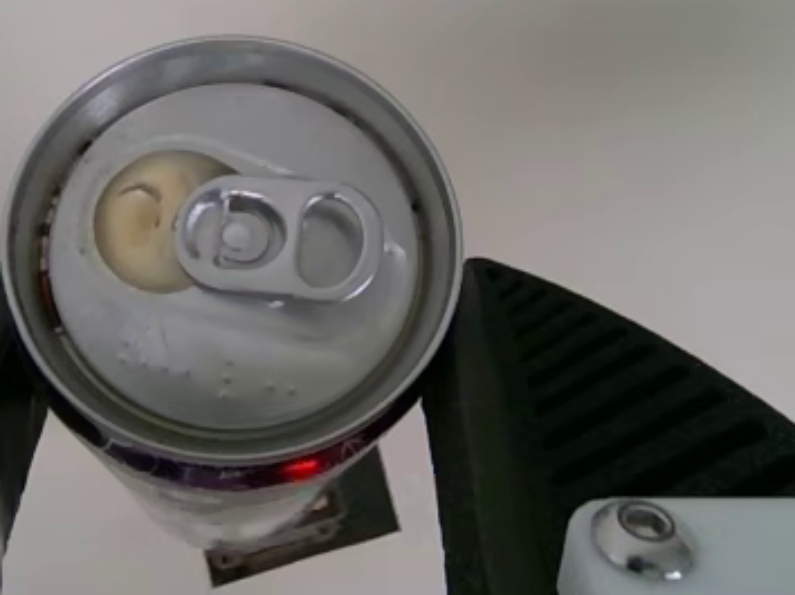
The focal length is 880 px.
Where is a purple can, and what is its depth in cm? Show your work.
Location: (234, 277)
Opposite edges: (66, 422), (396, 101)
Size in the image = √((396 - 66)² + (422 - 101)²) = 460 px
Actual size ≈ 5.9 cm
Depth = focal length × actual size / size in the image = 880 × 5.9 / 460 = 11.3 cm
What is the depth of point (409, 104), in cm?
37.5
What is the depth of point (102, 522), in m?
0.300
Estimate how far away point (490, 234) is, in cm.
36.2
